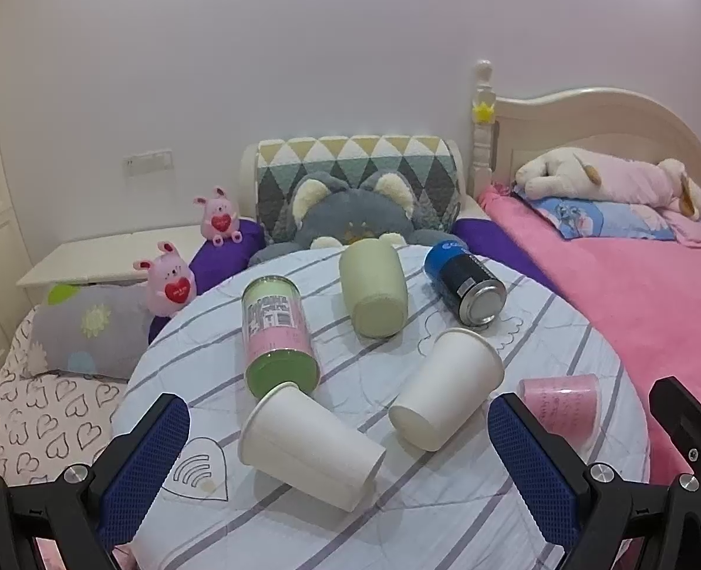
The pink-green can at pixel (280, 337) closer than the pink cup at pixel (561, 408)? Nope.
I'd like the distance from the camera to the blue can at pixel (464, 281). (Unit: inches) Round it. 15 inches.
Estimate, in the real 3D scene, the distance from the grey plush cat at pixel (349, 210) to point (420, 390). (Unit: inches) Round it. 31 inches.
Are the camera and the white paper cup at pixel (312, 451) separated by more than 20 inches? Nope.
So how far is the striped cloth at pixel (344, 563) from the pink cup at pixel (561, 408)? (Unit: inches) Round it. 7 inches.
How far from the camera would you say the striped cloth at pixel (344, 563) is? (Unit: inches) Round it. 7 inches.
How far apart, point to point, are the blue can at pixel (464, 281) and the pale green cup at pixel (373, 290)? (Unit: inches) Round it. 4 inches.
